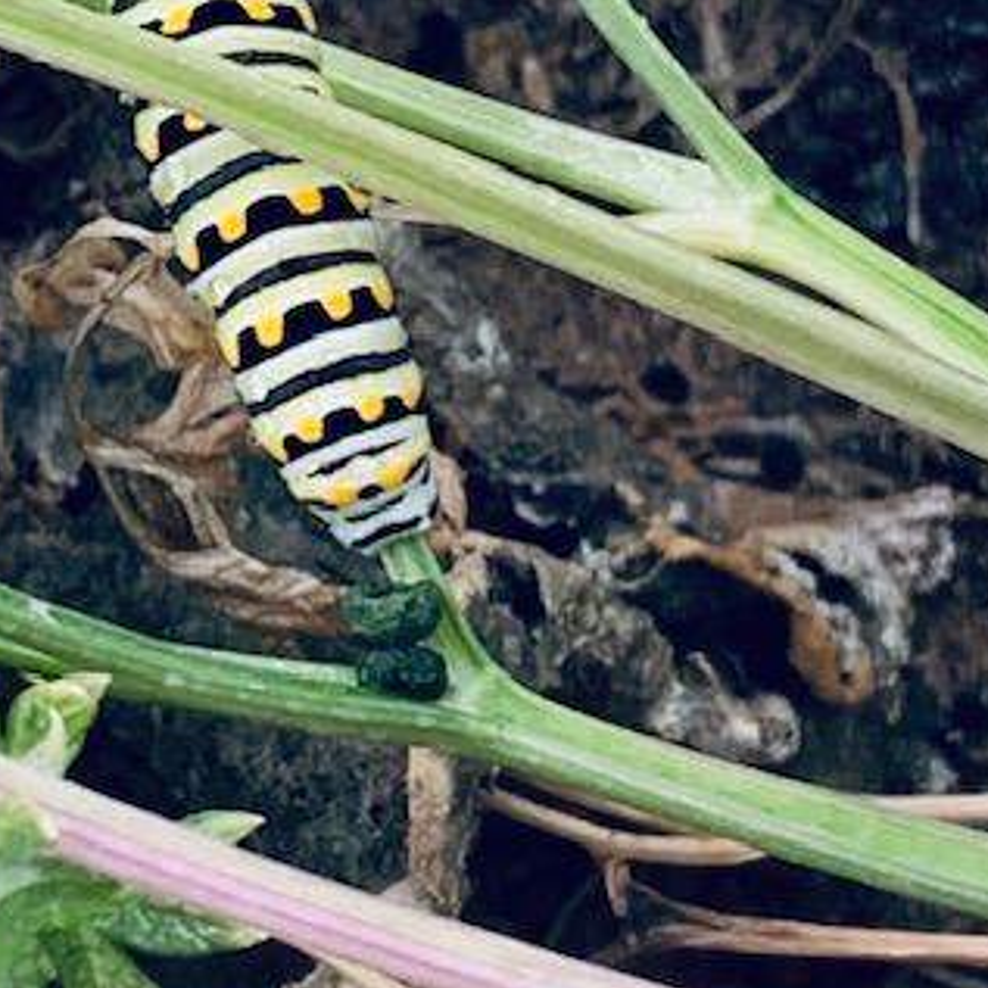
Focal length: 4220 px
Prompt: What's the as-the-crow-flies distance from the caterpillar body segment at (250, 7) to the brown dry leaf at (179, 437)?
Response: About 2.4 cm.

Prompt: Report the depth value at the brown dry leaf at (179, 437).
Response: About 20.9 cm.

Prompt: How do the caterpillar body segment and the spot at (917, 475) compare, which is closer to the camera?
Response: The caterpillar body segment.

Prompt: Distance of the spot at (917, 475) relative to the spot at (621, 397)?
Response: About 1.7 cm.

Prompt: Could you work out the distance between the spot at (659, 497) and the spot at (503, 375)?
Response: About 1.1 cm.

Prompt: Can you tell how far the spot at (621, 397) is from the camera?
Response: About 23.0 cm.

